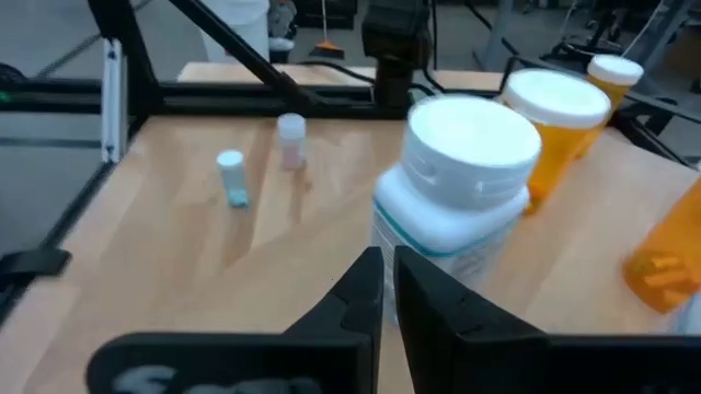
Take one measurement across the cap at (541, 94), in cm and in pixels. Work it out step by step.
True size ≈ 4.4 cm
Opposite edges: (507, 83), (604, 116)
Size in the image = √((604 - 507)² + (116 - 83)²) = 102 px
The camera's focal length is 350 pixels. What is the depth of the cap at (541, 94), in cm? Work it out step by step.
Depth = focal length × true size / size in the image = 350 × 4.4 / 102 = 15.1 cm
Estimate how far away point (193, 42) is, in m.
2.443
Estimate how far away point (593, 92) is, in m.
0.165
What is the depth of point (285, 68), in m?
0.650
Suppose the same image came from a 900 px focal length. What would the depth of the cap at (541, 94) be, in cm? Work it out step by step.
Depth = focal length × true size / size in the image = 900 × 4.4 / 102 = 38.8 cm
